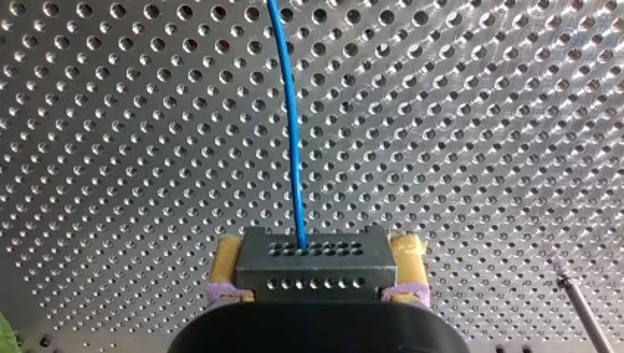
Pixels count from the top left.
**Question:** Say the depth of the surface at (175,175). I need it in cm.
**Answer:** That's 34.1 centimeters.

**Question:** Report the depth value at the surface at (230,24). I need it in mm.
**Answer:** Estimated at 268 millimeters.

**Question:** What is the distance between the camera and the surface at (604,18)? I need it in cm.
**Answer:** Around 26.3 centimeters.

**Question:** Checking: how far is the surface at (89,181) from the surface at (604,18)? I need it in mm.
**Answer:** I'd say 370 millimeters.

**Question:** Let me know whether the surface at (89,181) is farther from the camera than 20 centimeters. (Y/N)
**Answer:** Y

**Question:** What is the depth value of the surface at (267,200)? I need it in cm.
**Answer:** I'd estimate 35.5 centimeters.

